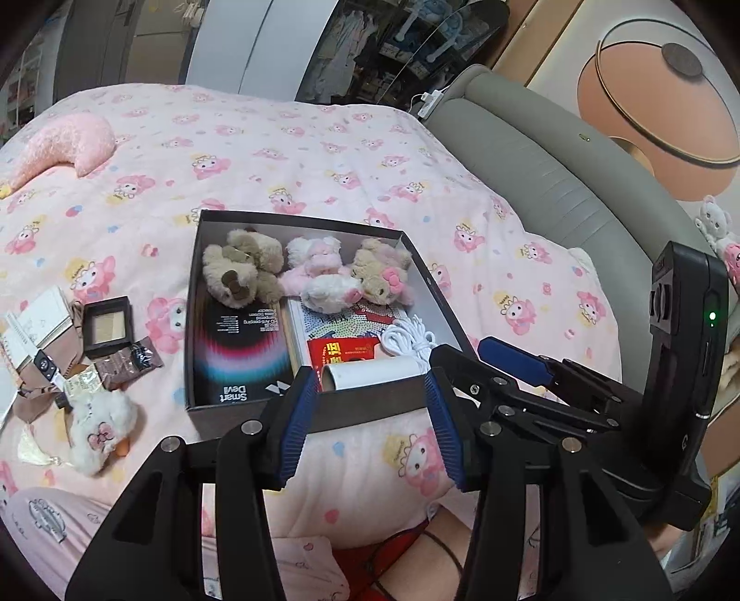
Given the white roll near column 370, row 376 and the point at column 443, row 141, return the one farther from the camera. -> The point at column 443, row 141
How much more distant than the brown wrapper near column 132, row 365 is the point at column 282, row 266? Report lengths in inches. -> 5.7 inches
Distance of the grey headboard near column 555, row 194 from the lens? Report lengths in inches. -> 28.4 inches
